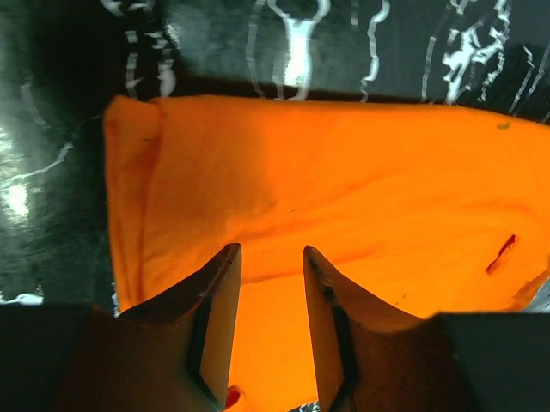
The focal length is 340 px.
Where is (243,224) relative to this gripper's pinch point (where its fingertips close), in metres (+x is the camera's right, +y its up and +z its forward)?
(-0.014, 0.012, 0.017)

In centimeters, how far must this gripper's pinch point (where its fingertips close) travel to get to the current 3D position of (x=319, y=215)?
5.0

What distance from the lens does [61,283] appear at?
5.43 inches

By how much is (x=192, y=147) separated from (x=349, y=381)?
0.321 feet

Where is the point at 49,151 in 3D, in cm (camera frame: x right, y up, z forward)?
(-7.4, 1.9, 10.8)

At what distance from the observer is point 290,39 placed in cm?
12.3

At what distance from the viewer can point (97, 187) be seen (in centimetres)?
12.2

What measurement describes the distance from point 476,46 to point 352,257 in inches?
5.57

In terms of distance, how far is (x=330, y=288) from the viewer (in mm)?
93

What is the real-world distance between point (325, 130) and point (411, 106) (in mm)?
53

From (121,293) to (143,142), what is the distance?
0.248 ft

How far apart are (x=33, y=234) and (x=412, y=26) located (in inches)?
6.88

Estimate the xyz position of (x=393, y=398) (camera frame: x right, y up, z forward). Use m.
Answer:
(0.018, -0.029, 0.050)

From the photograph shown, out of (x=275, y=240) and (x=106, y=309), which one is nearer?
(x=106, y=309)

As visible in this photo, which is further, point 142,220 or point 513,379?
point 142,220

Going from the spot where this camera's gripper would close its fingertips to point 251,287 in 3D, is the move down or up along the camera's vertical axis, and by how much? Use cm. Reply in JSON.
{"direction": "down", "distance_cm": 2.9}

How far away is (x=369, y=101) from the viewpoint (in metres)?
0.158

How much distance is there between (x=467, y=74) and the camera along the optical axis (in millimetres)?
179

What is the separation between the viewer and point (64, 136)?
0.352 ft

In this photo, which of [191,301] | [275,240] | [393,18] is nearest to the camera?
[191,301]

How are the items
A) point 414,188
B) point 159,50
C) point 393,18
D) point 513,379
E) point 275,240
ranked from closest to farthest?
point 513,379, point 159,50, point 393,18, point 275,240, point 414,188

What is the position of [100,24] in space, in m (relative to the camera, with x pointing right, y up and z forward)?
(-0.050, 0.053, 0.095)

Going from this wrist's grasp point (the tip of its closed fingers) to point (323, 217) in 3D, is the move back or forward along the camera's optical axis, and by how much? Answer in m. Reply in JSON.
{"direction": "forward", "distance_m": 0.043}

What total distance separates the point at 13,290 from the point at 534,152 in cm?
33.7

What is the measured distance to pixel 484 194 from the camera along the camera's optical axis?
0.262m

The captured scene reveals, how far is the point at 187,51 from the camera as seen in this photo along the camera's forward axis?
0.360 ft

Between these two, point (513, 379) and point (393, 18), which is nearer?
point (513, 379)
